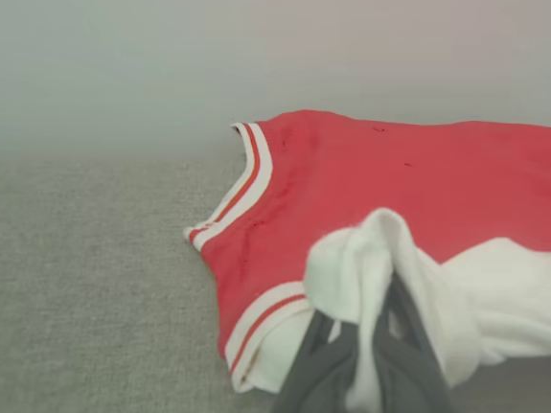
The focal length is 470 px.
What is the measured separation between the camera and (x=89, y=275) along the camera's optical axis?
0.705ft

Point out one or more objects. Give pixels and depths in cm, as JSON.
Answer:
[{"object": "pale wall", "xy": [447, 11], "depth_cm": 38.4}]

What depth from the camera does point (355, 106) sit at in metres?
0.439

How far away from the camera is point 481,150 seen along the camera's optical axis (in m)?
0.286

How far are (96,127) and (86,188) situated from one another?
8.26 inches

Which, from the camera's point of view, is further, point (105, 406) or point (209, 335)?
point (209, 335)

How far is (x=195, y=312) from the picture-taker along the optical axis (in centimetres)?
19.5

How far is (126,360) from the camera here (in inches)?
7.06

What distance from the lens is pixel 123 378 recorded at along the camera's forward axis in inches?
6.81

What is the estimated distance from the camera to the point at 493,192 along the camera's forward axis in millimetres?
249

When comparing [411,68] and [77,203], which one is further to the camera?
[411,68]

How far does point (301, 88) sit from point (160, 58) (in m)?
0.115

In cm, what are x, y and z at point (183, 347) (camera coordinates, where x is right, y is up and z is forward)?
(-3.4, -5.2, 18.2)

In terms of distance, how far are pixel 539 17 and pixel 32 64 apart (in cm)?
42.3

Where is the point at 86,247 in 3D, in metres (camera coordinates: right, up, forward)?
(-0.081, -0.019, 0.229)

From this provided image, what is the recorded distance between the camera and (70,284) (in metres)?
0.212

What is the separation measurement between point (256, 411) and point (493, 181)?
7.34 inches

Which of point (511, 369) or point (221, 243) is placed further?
point (221, 243)
